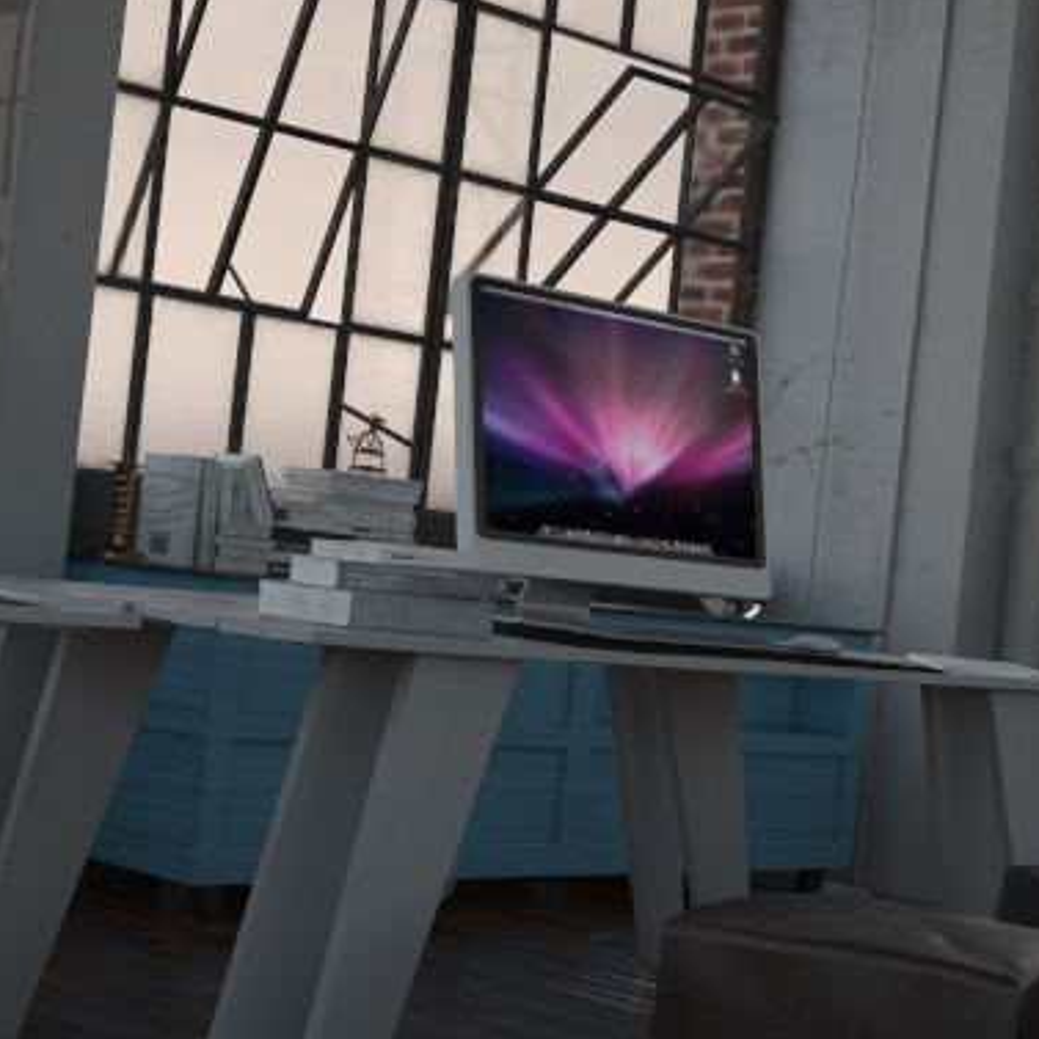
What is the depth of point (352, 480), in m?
5.749
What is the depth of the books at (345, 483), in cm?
576.8
